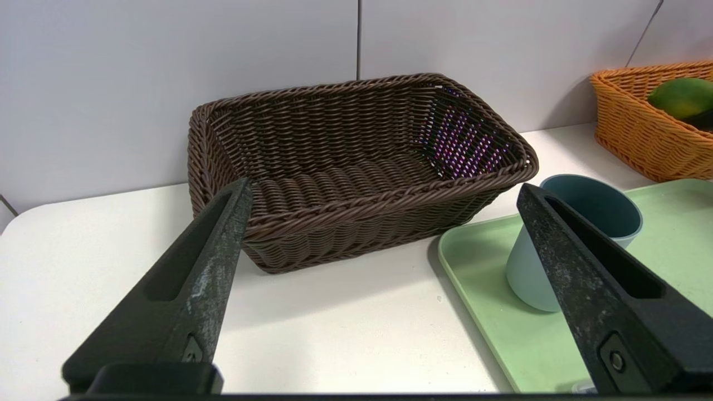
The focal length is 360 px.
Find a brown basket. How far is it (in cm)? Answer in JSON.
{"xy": [377, 157], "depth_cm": 46.0}
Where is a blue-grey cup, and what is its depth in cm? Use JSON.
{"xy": [600, 202], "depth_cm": 28.3}
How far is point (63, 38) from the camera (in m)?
0.308
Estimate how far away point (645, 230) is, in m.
0.389
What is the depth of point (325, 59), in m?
0.385
